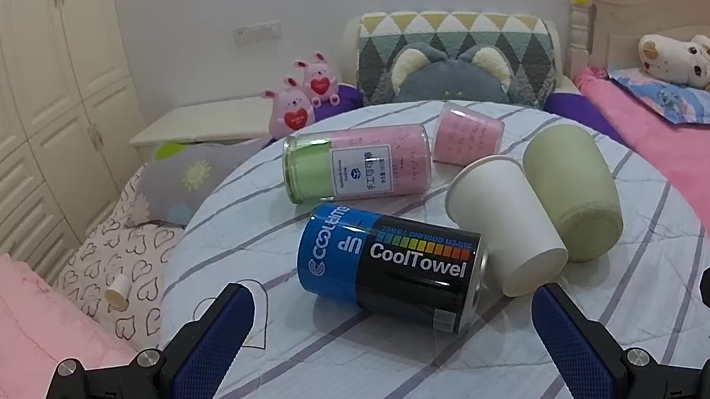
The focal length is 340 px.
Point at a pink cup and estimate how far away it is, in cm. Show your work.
Position in the image: (467, 135)
Edges: (436, 131), (501, 145)
Apparent span = sqrt((501 - 436)**2 + (145 - 131)**2) = 66 px
Actual span ~ 6.9 cm
Depth = focal length * actual span / apparent span = 340 * 6.9 / 66 = 35.5 cm
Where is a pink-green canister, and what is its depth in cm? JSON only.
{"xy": [357, 168], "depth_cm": 29.5}
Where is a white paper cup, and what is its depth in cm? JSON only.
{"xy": [503, 223], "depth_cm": 21.4}
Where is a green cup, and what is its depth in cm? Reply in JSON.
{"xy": [574, 195], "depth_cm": 22.0}
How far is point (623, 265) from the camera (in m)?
0.222
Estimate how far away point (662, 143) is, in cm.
66.9
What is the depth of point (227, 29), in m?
1.265
